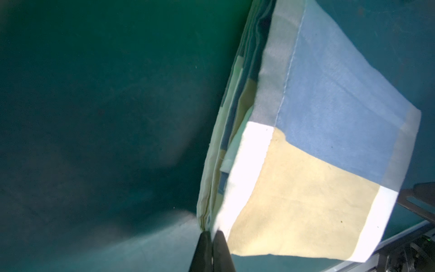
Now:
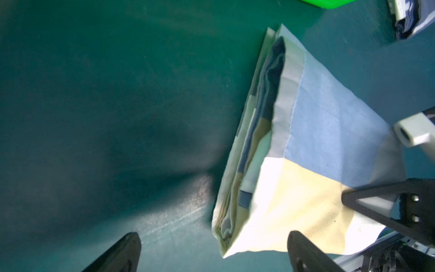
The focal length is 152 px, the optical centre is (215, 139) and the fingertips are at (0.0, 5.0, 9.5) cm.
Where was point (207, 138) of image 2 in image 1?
[175, 134]
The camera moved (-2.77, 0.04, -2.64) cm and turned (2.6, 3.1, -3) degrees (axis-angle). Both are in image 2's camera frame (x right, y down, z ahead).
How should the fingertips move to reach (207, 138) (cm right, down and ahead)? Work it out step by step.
In image 1: (175, 134)
Lens distortion: small
Without the rotation = (175, 134) rotated by (-2.6, -3.1, 3) degrees = (166, 139)
Shift in x = 166 - 207 = -41 px
Pixels from centre = 166 - 215 = -49 px
Depth = (focal length × move right - pixels from centre × move ahead) / shift = (152 × (-2.77) - (-49) × (-2.64)) / (-41) = (-421.04 - 129.36) / (-41) = -550.4 / (-41) = 13.4 cm
Right of the camera = (x - centre x) × depth / focal length = (207 - 215) × 13.4 / 152 = -0.7 cm
Down from the camera = (y - centre y) × depth / focal length = (138 - 139) × 13.4 / 152 = -0.1 cm
From the fingertips = (right, down, depth) - fingertips = (-0.7, -0.1, 13.4) - (0.0, 5.0, 9.5) = (-0.7, -5.1, 3.9) cm
Between the fingers? no
